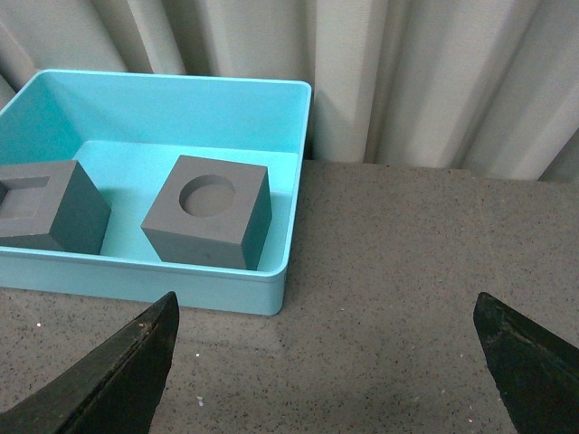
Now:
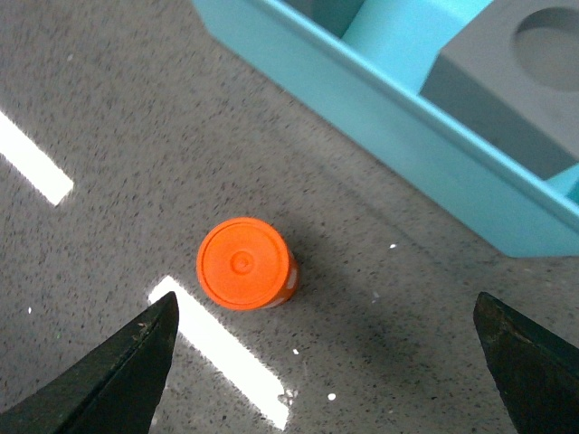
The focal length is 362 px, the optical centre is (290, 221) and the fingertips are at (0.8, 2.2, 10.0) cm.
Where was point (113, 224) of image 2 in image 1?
out of view
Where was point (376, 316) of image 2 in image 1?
[207, 414]
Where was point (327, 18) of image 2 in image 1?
[78, 248]
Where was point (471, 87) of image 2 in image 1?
[171, 236]
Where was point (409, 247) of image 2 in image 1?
[208, 349]
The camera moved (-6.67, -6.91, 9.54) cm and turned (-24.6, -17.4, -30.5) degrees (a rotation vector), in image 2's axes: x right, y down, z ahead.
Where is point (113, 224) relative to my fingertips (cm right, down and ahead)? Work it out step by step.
Match in image 1: out of view, so can't triangulate
Depth by eye ≈ 26.8 cm
Right of the camera = (x - centre x) × depth / focal length = (113 - 290) × 26.8 / 362 = -13.1 cm
Down from the camera = (y - centre y) × depth / focal length = (224 - 221) × 26.8 / 362 = 0.2 cm
From the fingertips = (right, down, depth) - fingertips = (-13.1, 0.2, 26.8) - (0.8, 2.2, 10.0) = (-13.9, -2.0, 16.8) cm
Between the fingers? no
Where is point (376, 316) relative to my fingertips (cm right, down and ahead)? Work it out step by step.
Match in image 1: (207, 414)
Lens distortion: small
Without the rotation = (207, 414) rotated by (24.6, 17.4, 30.5) degrees = (281, 213)
Disparity in y = 213 - 316 = -103 px
Pixels from centre = 213 - 221 = -8 px
Depth = (focal length × move down - pixels from centre × move ahead) / disparity = (362 × (-6.91) - (-8) × 9.54) / (-103) = (-2501.42 - (-76.32)) / (-103) = -2425.1 / (-103) = 23.5 cm
Right of the camera = (x - centre x) × depth / focal length = (376 - 290) × 23.5 / 362 = 5.6 cm
Down from the camera = (y - centre y) × depth / focal length = (316 - 221) × 23.5 / 362 = 6.2 cm
From the fingertips = (right, down, depth) - fingertips = (5.6, 6.2, 23.5) - (0.8, 2.2, 10.0) = (4.8, 4.0, 13.5) cm
Between the fingers? no
